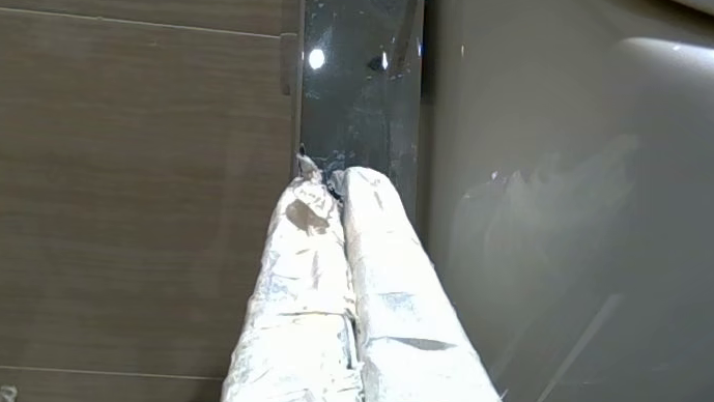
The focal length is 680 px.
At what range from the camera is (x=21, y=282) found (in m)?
0.438

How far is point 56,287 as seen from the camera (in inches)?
17.57

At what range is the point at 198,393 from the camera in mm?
565

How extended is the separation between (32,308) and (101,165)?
0.141m

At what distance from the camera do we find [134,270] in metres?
0.449

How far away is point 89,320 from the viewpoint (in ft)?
1.559

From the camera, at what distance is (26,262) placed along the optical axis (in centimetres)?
42.7

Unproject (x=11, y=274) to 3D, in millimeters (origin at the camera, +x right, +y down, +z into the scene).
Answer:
(-236, 50, 432)

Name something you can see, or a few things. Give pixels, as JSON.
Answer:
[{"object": "chrome flush lever", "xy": [362, 28]}]

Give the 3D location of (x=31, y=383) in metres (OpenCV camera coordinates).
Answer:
(-0.268, 0.151, 0.518)

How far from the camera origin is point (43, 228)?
413mm

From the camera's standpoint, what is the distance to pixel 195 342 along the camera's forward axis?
0.513m
